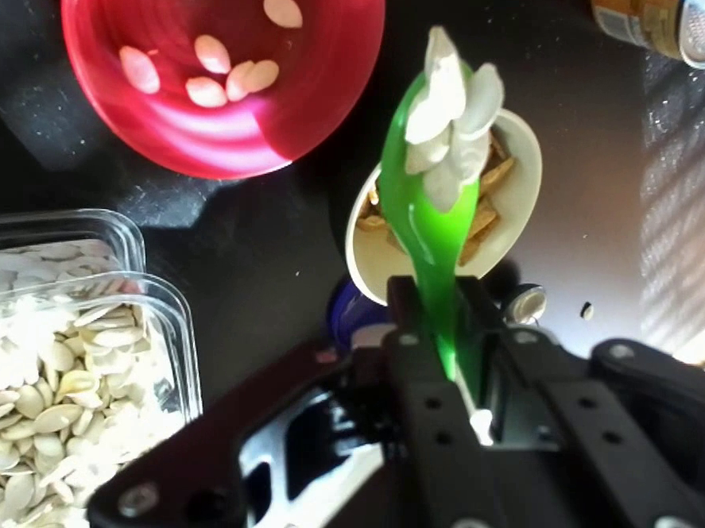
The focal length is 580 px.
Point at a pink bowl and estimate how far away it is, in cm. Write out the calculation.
Location: (202, 151)
Edges: (72, 68), (373, 68)
Size in pixels = 373 - 72 = 301 px
Real size ≈ 11.7 cm
Distance = focal length × real size / size in pixels = 580 × 11.7 / 301 = 22.5 cm
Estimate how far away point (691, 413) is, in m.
0.105
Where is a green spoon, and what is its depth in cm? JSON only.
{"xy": [428, 234], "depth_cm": 15.4}
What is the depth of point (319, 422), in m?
0.119
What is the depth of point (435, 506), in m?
0.073
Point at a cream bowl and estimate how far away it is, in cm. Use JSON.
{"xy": [523, 203], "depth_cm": 31.1}
